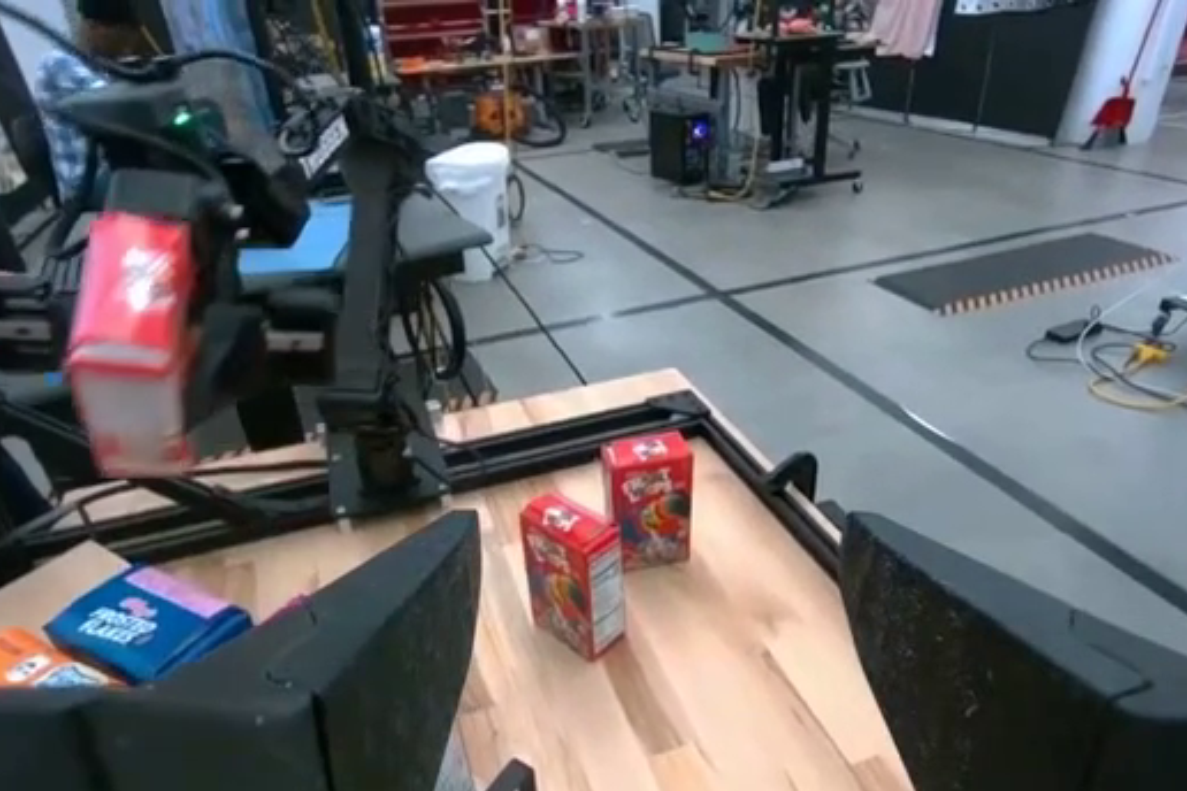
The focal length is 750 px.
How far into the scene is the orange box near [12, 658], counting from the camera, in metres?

Maybe 0.27 m.

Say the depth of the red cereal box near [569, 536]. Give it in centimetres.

56 cm from the camera.

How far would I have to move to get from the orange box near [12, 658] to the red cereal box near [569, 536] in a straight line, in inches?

Around 14 in, point to point.

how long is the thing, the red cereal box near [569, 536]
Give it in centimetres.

Around 13 cm, longest side.

